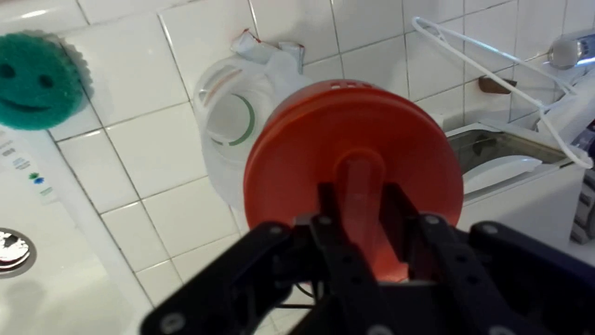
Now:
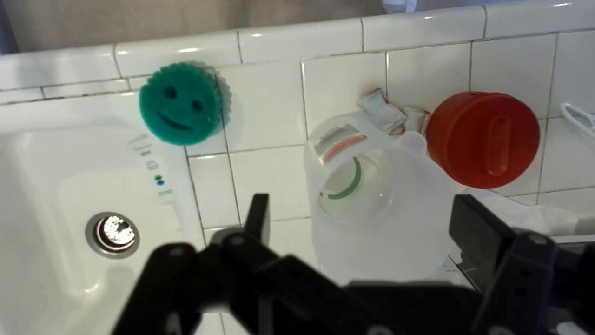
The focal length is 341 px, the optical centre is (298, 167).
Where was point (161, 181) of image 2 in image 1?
[40, 179]
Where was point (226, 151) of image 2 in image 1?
[100, 127]
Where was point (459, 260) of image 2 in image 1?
hidden
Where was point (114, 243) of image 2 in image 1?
[5, 261]
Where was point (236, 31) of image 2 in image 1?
out of view
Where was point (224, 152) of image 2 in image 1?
[98, 128]
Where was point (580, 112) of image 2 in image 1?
[428, 23]
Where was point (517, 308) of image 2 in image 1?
on the gripper
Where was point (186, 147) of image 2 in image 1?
[49, 131]
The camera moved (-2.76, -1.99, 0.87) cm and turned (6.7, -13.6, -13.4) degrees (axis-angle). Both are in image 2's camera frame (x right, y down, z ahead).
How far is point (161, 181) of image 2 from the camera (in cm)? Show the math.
Same point in image 1: (40, 179)
Lens distortion: small
Without the rotation = (40, 179) rotated by (-6.7, 13.6, 13.4) degrees = (148, 171)
Shift in x = 148 − 161 = -13 px
Pixels from centre = 148 − 298 = -150 px
Depth = (focal length × move right − pixels from centre × move ahead) ÷ shift = (341 × (-2.76) − (-150) × 0.87) ÷ (-13) = (-941.16 − (-130.5)) ÷ (-13) = -810.66 ÷ (-13) = 62.4 cm
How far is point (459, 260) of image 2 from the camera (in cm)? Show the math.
Same point in image 1: hidden, so can't triangulate
Depth ≈ 45.2 cm
